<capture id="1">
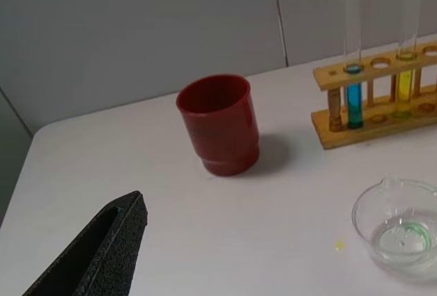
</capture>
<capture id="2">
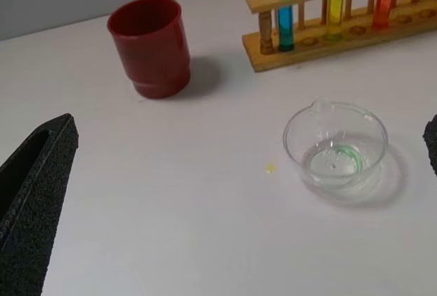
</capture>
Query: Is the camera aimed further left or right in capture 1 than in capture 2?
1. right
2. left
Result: 2
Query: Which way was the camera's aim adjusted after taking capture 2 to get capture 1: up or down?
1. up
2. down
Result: 1
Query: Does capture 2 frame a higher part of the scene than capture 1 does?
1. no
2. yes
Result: 1
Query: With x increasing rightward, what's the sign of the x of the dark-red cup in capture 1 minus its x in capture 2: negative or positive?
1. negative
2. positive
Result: 2
